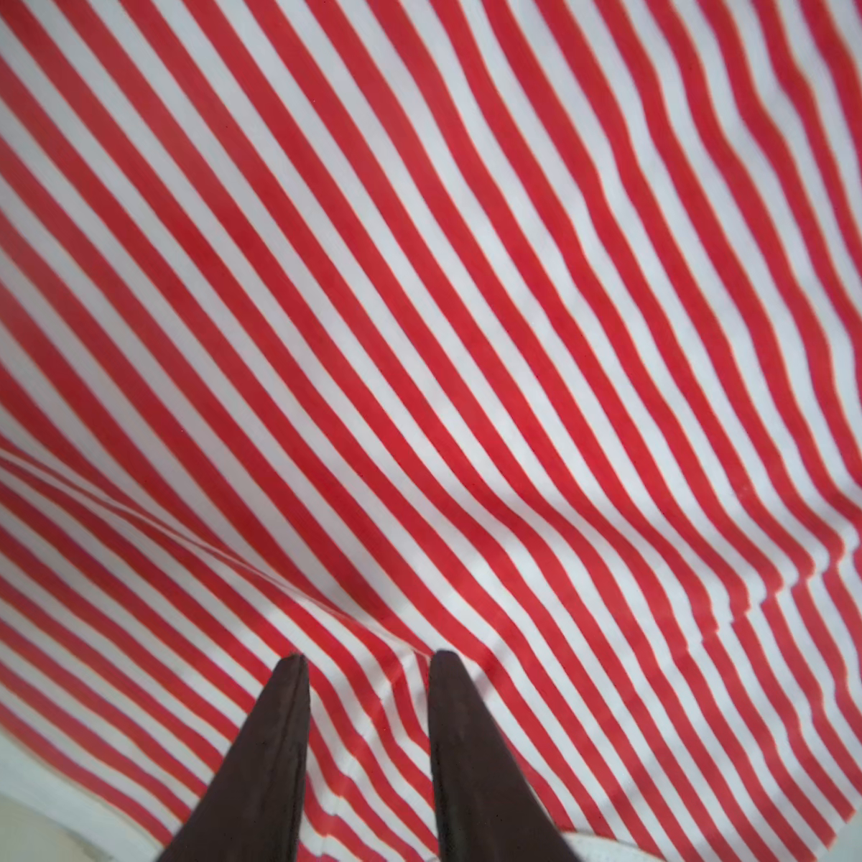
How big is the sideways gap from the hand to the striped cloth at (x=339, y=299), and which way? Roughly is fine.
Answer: About 3 mm to the left.
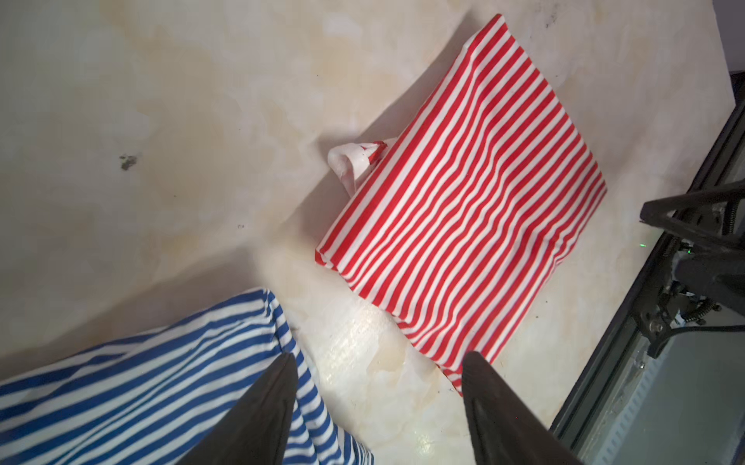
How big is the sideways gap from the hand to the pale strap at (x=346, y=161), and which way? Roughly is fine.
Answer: About 16 mm to the left.
